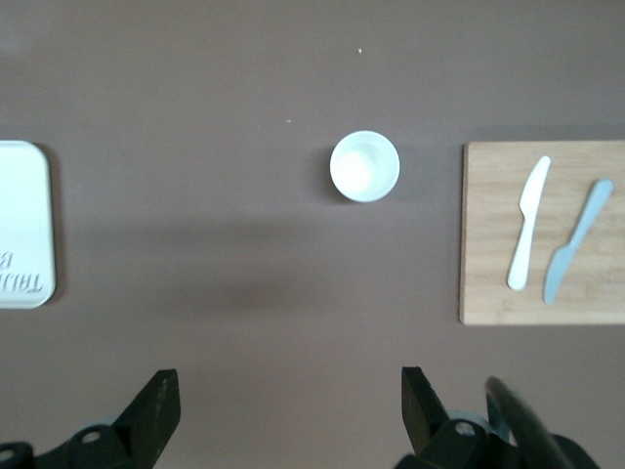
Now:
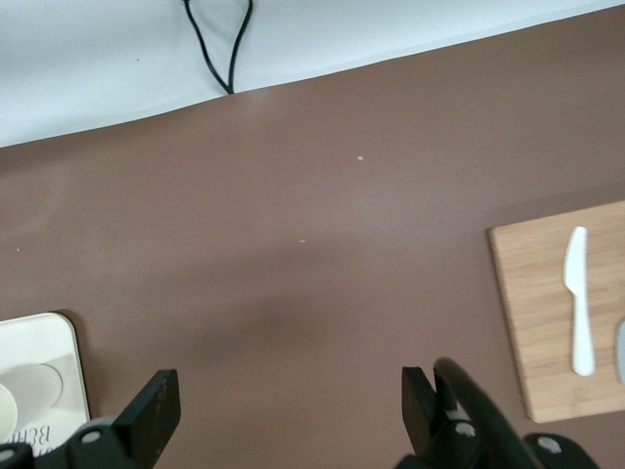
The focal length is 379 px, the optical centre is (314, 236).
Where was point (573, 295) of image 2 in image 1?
[524, 218]
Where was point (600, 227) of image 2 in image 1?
[563, 160]
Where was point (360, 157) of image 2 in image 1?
[361, 50]
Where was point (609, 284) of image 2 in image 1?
[557, 214]
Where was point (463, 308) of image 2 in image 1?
[425, 212]
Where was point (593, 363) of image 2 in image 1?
[525, 281]
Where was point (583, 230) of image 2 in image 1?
[548, 160]
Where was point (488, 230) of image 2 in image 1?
[464, 145]
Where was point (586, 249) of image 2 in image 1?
[546, 179]
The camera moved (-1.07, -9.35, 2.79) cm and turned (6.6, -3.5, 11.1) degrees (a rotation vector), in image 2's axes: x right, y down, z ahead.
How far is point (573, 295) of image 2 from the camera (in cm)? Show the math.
Same point in image 1: (524, 218)
Lens distortion: small
Corrected for the turn = (524, 218) rotated by (-6.6, 3.5, -11.1) degrees = (551, 218)
Shift in y = 218 − 295 = -77 px
Pixels from centre = 218 − 236 = -18 px
Depth = (focal length × move down − pixels from centre × move ahead) / shift = (379 × (-9.35) − (-18) × 2.79) / (-77) = (-3543.65 − (-50.22)) / (-77) = -3493.43 / (-77) = 45.4 cm
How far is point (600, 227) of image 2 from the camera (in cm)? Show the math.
Same point in image 1: (563, 160)
Lens distortion: small
Corrected for the turn = (563, 160) rotated by (-6.6, 3.5, -11.1) degrees = (575, 153)
Shift in y = 153 − 227 = -74 px
Pixels from centre = 153 − 236 = -83 px
Depth = (focal length × move down − pixels from centre × move ahead) / shift = (379 × (-9.35) − (-83) × 2.79) / (-74) = (-3543.65 − (-231.57)) / (-74) = -3312.08 / (-74) = 44.8 cm
